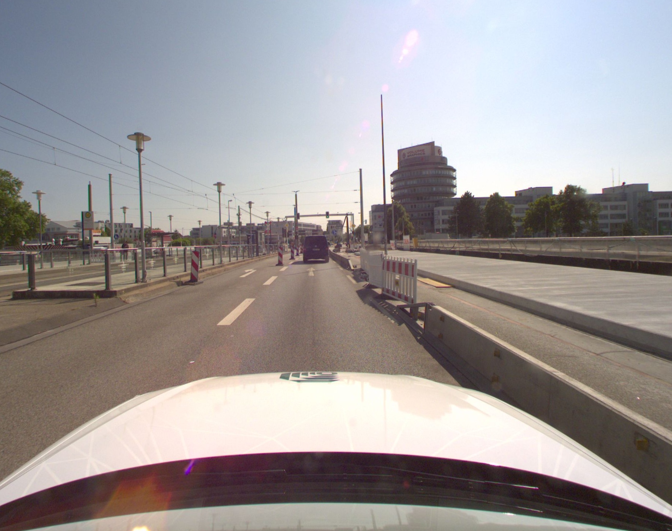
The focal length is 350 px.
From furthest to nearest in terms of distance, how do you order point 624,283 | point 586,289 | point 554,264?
1. point 554,264
2. point 624,283
3. point 586,289

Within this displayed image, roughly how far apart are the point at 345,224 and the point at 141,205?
46.9m

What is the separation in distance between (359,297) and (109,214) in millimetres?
38404

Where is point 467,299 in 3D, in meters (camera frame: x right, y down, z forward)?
(3.35, 0.84, 9.63)

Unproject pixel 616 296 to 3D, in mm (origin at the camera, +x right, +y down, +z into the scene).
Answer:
(5801, 600, 8036)

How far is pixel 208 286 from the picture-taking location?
39.5 feet

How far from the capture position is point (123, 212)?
90.6 ft

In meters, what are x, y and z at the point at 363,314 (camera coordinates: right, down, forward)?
(0.51, 0.97, 7.29)

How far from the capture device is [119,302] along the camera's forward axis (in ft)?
27.4

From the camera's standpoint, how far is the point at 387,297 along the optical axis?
938cm

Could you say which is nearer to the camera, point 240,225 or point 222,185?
point 222,185

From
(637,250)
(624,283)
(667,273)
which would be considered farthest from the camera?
(637,250)

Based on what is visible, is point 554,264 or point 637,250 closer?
point 637,250

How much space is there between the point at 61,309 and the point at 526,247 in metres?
19.4

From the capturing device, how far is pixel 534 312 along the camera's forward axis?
793 centimetres

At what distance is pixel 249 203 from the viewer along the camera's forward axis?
2760 centimetres

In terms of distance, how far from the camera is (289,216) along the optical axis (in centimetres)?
5592

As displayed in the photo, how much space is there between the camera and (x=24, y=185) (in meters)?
68.3

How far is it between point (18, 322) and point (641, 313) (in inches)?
420

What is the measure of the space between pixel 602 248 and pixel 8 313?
59.2 ft

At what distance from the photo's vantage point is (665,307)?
271 inches

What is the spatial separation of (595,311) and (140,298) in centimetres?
1013

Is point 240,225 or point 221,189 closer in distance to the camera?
point 221,189
